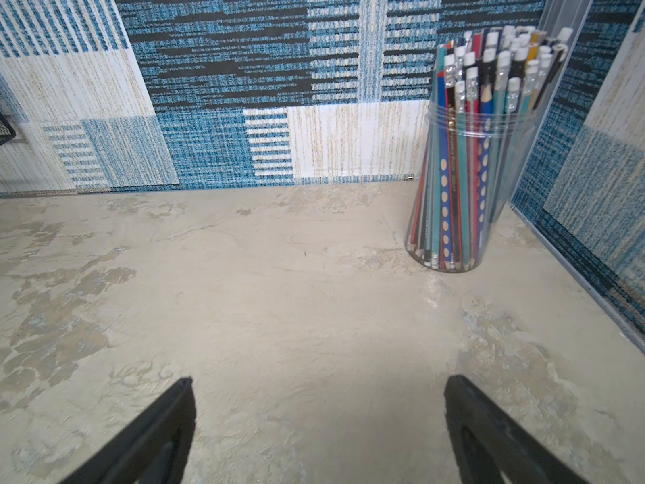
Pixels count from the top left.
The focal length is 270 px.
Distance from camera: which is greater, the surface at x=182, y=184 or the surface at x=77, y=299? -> surface at x=182, y=184
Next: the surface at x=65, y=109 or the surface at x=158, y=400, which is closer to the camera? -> surface at x=158, y=400
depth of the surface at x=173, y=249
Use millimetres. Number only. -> 337
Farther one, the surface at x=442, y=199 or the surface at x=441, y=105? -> surface at x=442, y=199
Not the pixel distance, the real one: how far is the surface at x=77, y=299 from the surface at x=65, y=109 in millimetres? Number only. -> 323
